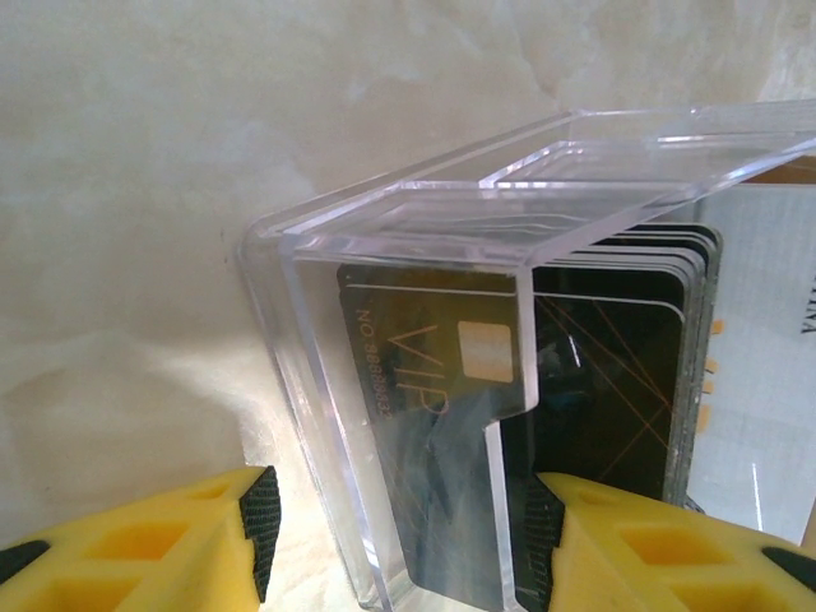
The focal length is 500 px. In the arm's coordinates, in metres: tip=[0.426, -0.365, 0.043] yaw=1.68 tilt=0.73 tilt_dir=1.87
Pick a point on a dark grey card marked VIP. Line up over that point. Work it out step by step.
Dark grey card marked VIP: at (421, 383)
Where the gripper would land: (380, 475)
Offset right in the picture ≈ 0.001 m
Offset up in the picture ≈ 0.024 m
Picture right, in the arm's axes = (cos(yaw), sin(yaw)) = (cos(1.68), sin(1.68)) = (-0.109, 0.994)
Picture up, in the arm's axes = (-sin(yaw), cos(yaw)) = (-0.994, -0.109)
Move = offset right × picture right + offset up × picture up = 0.001 × (-0.109, 0.994) + 0.024 × (-0.994, -0.109) = (-0.024, -0.002) m
Target = tip + move = (0.426, -0.365) + (-0.024, -0.002) = (0.402, -0.367) m
Distance to move = √((-0.024)² + (-0.002)²) = 0.024 m
Lined up already (within 0.02 m)? 0.024 ≥ 0.02, so no
